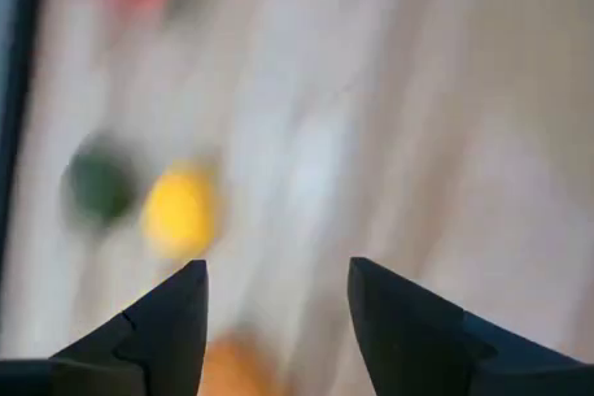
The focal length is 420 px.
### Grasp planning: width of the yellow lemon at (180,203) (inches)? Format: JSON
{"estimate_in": 2.3}

